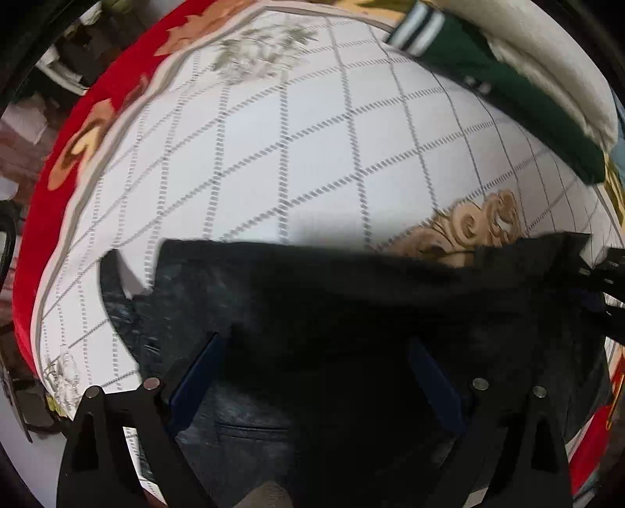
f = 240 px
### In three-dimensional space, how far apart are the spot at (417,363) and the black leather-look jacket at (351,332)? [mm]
Looks like 37 mm.

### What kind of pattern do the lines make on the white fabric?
A criss-cross diamond grid

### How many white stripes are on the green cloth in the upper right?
There are two white stripes near its end.

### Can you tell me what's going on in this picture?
A black, leather-look garment lies across a white bedcover with a grid pattern and red edging, with black gripper parts at the bottom and folded green and off-white cloth in the upper right.

